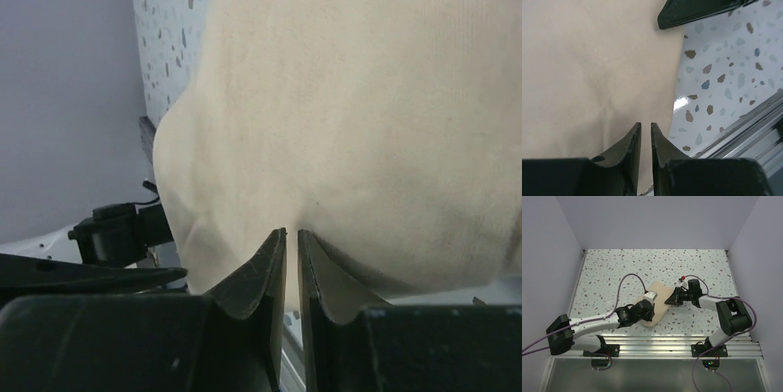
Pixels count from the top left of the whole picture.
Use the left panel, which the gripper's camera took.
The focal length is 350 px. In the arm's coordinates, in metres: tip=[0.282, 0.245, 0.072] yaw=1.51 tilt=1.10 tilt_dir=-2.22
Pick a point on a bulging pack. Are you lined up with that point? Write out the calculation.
Bulging pack: pixel (386, 125)
Spot straight below the gripper: (293, 236)
Gap right in the picture ≈ 0.041 m
Gap up in the picture ≈ 0.053 m
Picture right, in the arm's axes = (cos(yaw), sin(yaw)) = (cos(1.51), sin(1.51)) = (0.061, 0.998)
Picture up, in the arm's axes = (-sin(yaw), cos(yaw)) = (-0.998, 0.061)
Move = gap right · picture right + gap up · picture up = 0.041 · (0.061, 0.998) + 0.053 · (-0.998, 0.061) = (-0.050, 0.044) m
Goal = tip + move = (0.282, 0.245) + (-0.050, 0.044) = (0.232, 0.289) m
Length of the move = √((-0.050)² + 0.044²) = 0.067 m
Lined up (within 0.02 m)? 0.067 ≥ 0.02, so no
